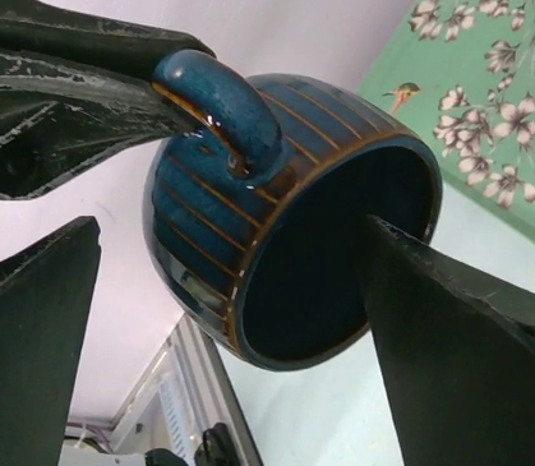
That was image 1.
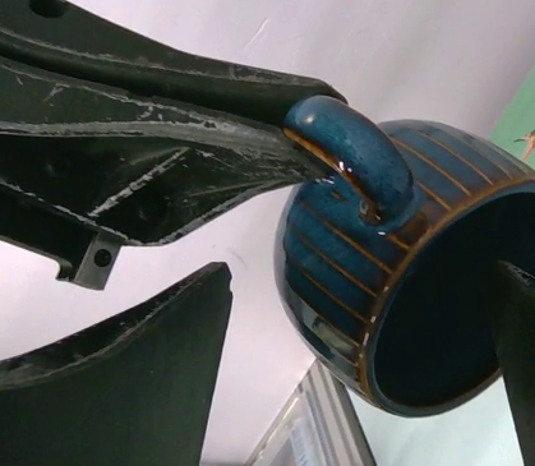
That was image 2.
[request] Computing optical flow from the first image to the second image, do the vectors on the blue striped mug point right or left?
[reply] right
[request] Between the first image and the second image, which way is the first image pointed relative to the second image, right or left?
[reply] right
